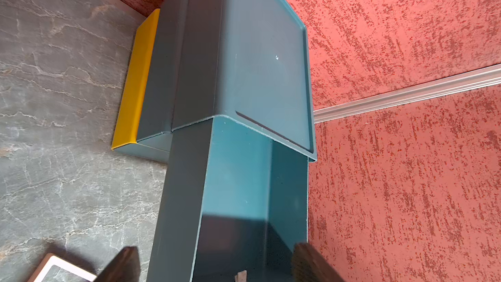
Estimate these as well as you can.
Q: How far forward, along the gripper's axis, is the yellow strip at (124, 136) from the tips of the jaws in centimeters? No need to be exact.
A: 20
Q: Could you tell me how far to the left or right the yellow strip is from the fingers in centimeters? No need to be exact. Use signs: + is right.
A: -12
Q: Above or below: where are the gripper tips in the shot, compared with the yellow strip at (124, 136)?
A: below
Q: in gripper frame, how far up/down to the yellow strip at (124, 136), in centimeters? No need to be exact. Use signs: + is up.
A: -6
